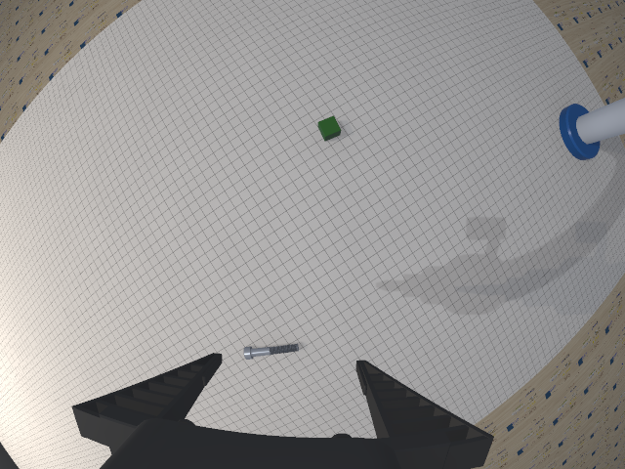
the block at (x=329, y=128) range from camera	13 inches
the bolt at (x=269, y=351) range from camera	13 inches
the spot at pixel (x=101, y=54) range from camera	13 inches
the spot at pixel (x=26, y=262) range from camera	14 inches
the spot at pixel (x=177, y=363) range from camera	14 inches
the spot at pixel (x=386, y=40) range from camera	13 inches
